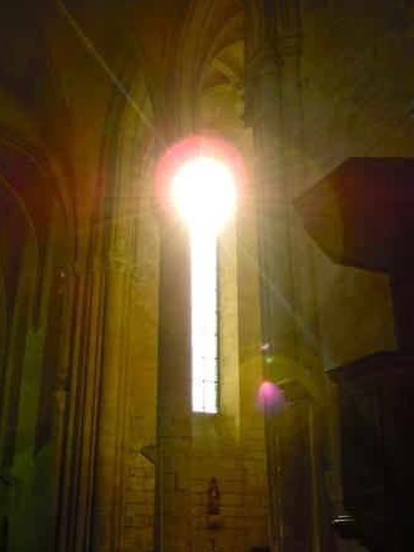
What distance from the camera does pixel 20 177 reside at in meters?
14.8

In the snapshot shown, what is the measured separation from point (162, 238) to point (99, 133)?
4404 millimetres

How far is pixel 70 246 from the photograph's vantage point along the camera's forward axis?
12.0m

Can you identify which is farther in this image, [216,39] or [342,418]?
[216,39]

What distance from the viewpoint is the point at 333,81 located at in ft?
17.0

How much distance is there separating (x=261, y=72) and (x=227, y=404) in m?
7.81

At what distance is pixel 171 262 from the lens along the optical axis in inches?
317

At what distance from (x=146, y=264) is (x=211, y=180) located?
2.15 metres

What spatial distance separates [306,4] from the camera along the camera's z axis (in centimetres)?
582

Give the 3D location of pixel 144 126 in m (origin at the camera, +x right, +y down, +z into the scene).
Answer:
(-1.12, -2.66, 11.76)

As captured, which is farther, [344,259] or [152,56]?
[152,56]

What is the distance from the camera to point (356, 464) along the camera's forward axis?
2948mm

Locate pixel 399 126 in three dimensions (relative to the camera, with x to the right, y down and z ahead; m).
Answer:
(1.26, -0.98, 4.28)

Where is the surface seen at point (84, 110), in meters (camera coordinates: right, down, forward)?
(-2.16, -2.92, 11.72)

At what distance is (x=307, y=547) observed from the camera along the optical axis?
4409mm

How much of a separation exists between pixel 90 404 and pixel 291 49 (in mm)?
6808

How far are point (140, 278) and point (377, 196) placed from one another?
939cm

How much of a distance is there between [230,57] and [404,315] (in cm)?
943

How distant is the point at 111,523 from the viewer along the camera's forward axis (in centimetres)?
990

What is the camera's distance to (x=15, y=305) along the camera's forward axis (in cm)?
1645

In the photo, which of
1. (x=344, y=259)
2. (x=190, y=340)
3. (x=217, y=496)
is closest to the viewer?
(x=344, y=259)

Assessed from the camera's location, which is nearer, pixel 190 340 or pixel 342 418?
pixel 342 418

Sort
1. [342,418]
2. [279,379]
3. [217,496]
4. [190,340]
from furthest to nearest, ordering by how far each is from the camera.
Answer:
1. [217,496]
2. [190,340]
3. [279,379]
4. [342,418]
